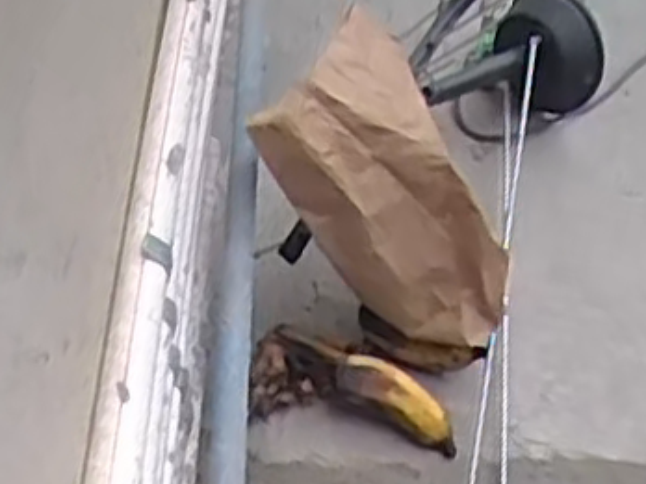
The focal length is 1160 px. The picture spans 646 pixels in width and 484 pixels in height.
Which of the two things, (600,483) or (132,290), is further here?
(600,483)

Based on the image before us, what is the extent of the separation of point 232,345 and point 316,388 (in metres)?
0.148

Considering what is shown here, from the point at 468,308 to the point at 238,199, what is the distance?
18.8 centimetres

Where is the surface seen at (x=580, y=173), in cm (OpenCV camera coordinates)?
(23.4, -6.2, 104.1)

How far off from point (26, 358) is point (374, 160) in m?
0.381

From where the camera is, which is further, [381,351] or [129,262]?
[381,351]

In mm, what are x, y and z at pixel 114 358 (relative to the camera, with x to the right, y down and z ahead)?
(-99, 55, 560)

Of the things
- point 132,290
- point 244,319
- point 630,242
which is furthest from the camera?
point 630,242

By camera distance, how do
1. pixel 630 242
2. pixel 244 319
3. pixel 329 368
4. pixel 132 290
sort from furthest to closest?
pixel 630 242, pixel 329 368, pixel 244 319, pixel 132 290

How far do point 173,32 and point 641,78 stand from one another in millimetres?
593

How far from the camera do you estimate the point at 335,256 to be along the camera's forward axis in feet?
2.581

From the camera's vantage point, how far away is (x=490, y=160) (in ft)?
3.351

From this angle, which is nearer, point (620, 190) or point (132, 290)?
point (132, 290)

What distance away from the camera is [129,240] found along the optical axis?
0.598 m

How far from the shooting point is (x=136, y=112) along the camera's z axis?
63.3 cm

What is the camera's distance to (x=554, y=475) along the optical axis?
0.842m

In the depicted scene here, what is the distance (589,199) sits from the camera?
39.98 inches

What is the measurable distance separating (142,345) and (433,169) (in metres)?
0.279

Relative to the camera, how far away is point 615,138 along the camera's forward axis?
108.5 cm

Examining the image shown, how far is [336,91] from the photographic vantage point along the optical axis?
2.416 ft

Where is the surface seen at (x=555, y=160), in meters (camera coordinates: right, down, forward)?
(0.212, -0.074, 1.043)

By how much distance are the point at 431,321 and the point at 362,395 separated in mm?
72

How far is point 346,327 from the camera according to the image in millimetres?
918
